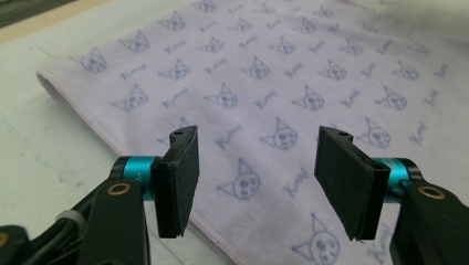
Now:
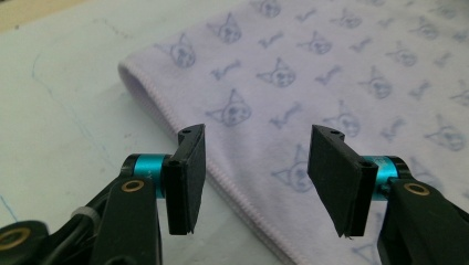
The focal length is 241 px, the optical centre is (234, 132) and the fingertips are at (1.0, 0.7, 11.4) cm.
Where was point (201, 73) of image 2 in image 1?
[111, 76]
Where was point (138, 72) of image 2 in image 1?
[51, 76]
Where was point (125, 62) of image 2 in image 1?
[40, 70]
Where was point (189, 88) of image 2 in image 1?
[97, 87]
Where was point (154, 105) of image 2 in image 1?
[66, 101]
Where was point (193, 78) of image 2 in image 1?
[102, 80]
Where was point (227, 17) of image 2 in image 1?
[137, 33]
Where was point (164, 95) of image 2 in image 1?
[72, 92]
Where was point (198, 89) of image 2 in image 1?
[106, 87]
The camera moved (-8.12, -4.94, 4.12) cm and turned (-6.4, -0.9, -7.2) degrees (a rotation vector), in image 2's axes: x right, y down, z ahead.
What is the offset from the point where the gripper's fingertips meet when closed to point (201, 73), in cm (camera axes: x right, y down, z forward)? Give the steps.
Match in image 1: (111, 76)
Lens distortion: small
Without the rotation = (111, 76) rotated by (6.4, 0.9, 7.2) degrees = (121, 32)
Shift in x = 121 - 201 = -80 px
Pixels from centre = 121 - 234 = -113 px
Depth = (focal length · move right - pixels from centre · move ahead) / shift = (241 · (-8.12) - (-113) · 4.12) / (-80) = (-1956.92 - (-465.56)) / (-80) = -1491.36 / (-80) = 18.6 cm
Right of the camera = (x - centre x) · depth / focal length = (201 - 234) · 18.6 / 241 = -2.5 cm
Down from the camera = (y - centre y) · depth / focal length = (73 - 132) · 18.6 / 241 = -4.6 cm
Offset = (right, down, depth) - fingertips = (-2.5, -4.6, 18.6) - (1.0, 0.7, 11.4) = (-3.5, -5.3, 7.2) cm
Between the fingers? no
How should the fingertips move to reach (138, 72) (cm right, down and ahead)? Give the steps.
Match in image 1: (51, 76)
Lens distortion: small
Without the rotation = (51, 76) rotated by (6.4, 0.9, 7.2) degrees = (60, 24)
Shift in x = 60 - 138 = -78 px
Pixels from centre = 60 - 234 = -174 px
Depth = (focal length · move right - pixels from centre · move ahead) / shift = (241 · (-8.12) - (-174) · 4.12) / (-78) = (-1956.92 - (-716.88)) / (-78) = -1240.04 / (-78) = 15.9 cm
Right of the camera = (x - centre x) · depth / focal length = (138 - 234) · 15.9 / 241 = -6.3 cm
Down from the camera = (y - centre y) · depth / focal length = (72 - 132) · 15.9 / 241 = -4.0 cm
Offset = (right, down, depth) - fingertips = (-6.3, -4.0, 15.9) - (1.0, 0.7, 11.4) = (-7.3, -4.7, 4.5) cm
Between the fingers? no
